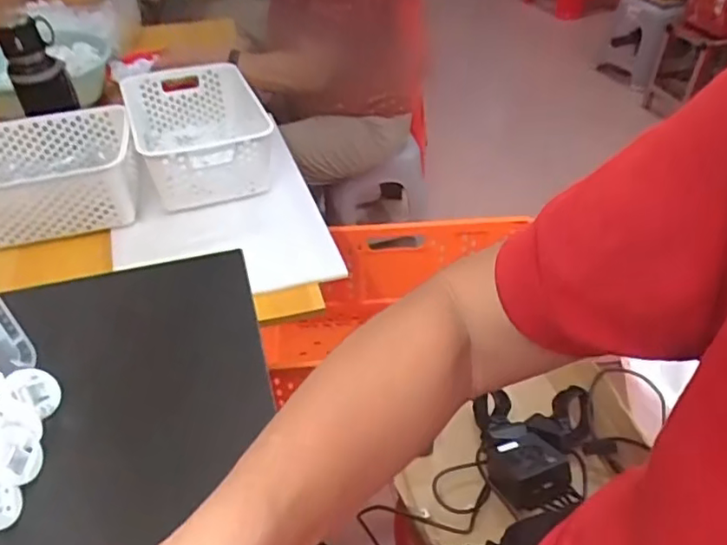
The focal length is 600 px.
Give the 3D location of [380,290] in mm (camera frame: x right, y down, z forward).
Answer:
(41, 45, 1442)

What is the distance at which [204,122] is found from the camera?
3.819 feet

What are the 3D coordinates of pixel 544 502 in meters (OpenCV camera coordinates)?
(0.213, 0.271, 0.686)

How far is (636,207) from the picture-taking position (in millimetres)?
238

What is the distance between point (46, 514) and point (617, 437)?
0.659 meters

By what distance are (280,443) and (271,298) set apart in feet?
1.911

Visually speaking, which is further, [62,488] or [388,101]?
[388,101]

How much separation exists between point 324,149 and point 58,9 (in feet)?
2.422

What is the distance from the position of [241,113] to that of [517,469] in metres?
0.835

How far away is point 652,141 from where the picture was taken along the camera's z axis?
0.817 ft

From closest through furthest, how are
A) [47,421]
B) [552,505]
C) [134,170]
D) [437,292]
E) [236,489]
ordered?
[236,489] < [437,292] < [47,421] < [552,505] < [134,170]

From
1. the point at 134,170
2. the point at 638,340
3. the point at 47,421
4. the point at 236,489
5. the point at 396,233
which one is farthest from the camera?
the point at 396,233

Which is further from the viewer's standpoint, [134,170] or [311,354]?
[311,354]

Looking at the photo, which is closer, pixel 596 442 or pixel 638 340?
pixel 638 340

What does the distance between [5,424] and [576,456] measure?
65.4 cm

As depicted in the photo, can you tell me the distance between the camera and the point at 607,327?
0.253m

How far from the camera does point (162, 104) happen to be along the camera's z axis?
1.123 m

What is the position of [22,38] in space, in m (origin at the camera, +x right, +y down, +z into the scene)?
(-0.546, -0.372, 0.987)

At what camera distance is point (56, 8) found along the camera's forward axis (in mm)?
1496

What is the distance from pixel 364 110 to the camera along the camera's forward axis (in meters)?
1.431

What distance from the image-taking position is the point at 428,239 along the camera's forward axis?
1328 mm

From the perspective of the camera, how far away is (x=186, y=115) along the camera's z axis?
1.146 meters

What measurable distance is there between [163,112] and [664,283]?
1059mm
